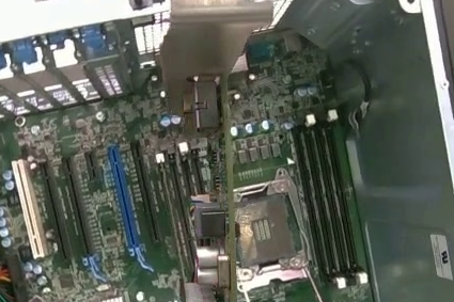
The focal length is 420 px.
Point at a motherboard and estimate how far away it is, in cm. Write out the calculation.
Location: (98, 185)
Edge pixels: (26, 287), (352, 189)
Size in the image = sqrt((352 - 26)^2 + (287 - 189)^2) = 340 px
Actual size ≈ 30.8 cm
Distance = focal length * actual size / size in the image = 420 * 30.8 / 340 = 38.0 cm
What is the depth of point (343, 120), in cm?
37.5
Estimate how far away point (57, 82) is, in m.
0.30
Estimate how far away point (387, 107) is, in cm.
30.2
